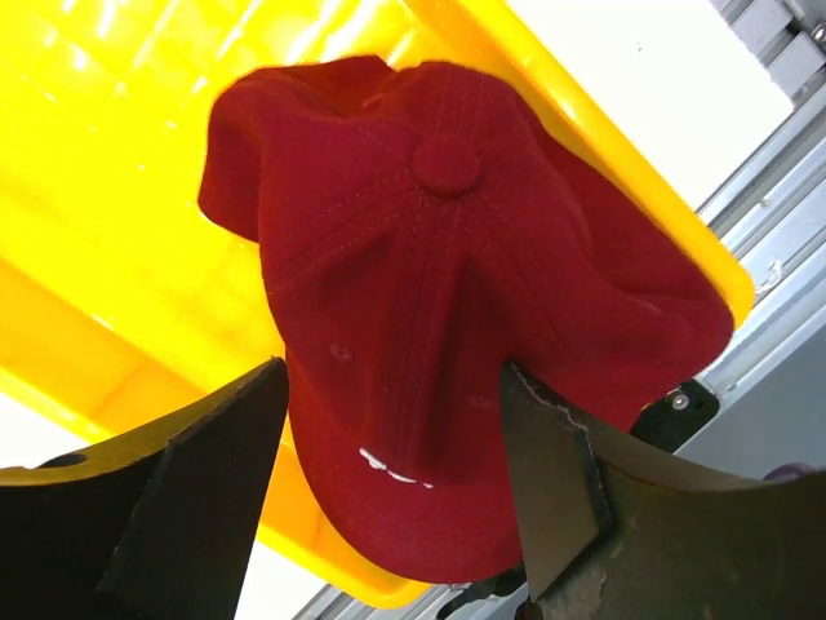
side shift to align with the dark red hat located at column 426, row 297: Right by 10 mm.
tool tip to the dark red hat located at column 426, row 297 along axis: 11 mm.
